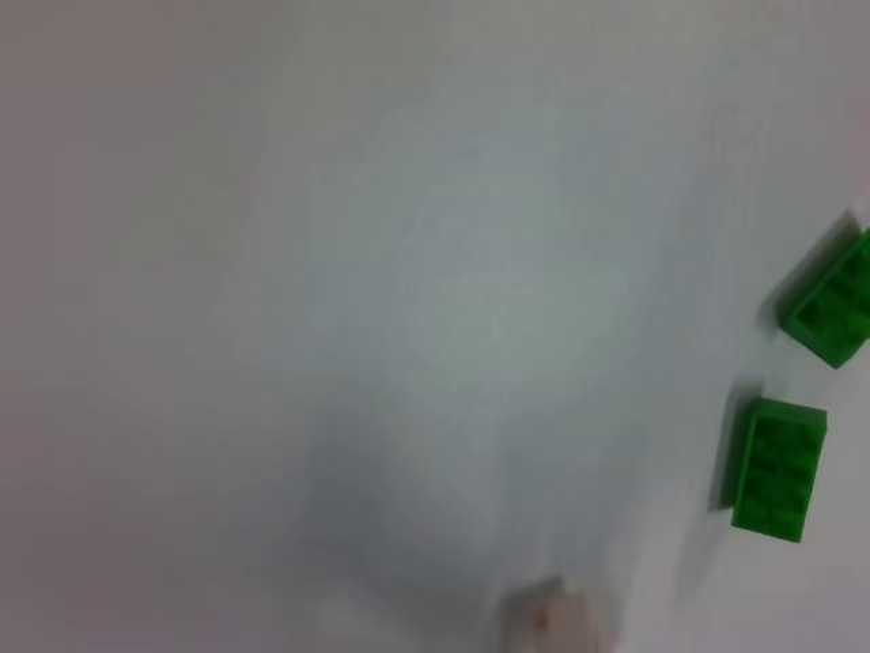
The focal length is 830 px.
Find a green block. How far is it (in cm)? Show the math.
Position in the image: (786, 431)
Edge pixels: (762, 533), (791, 404)
Span in pixels = sqrt((791 - 762)**2 + (533 - 404)**2) = 132 px
True span ~ 3.2 cm
Distance = focal length * true span / span in pixels = 830 * 3.2 / 132 = 20.1 cm
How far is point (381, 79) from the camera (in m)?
0.125
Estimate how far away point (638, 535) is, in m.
0.191
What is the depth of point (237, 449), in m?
0.133
